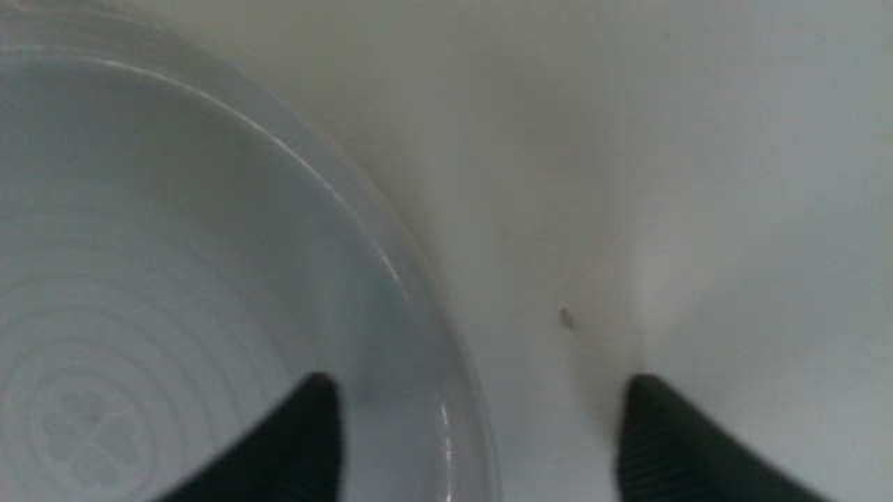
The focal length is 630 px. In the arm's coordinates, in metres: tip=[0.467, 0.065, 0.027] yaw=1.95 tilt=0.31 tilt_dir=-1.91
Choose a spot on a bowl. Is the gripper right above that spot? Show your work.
Bowl: pixel (166, 279)
Spot straight below the gripper: (495, 387)
Gap right in the picture: about -0.073 m
Gap up in the picture: about 0.020 m
Picture right, in the arm's axes = (cos(yaw), sin(yaw)) = (cos(1.95), sin(1.95)) = (-0.370, 0.929)
Picture up, in the arm's axes = (-sin(yaw), cos(yaw)) = (-0.929, -0.370)
Move = gap right * picture right + gap up * picture up = -0.073 * (-0.370, 0.929) + 0.020 * (-0.929, -0.370) = (0.008, -0.075) m
New position = tip + move = (0.467, 0.065) + (0.008, -0.075) = (0.475, -0.010) m
Distance to move = sqrt(0.008^2 + (-0.075)^2) = 0.075 m
Lined up (within 0.02 m)? 0.075 >= 0.02, so no
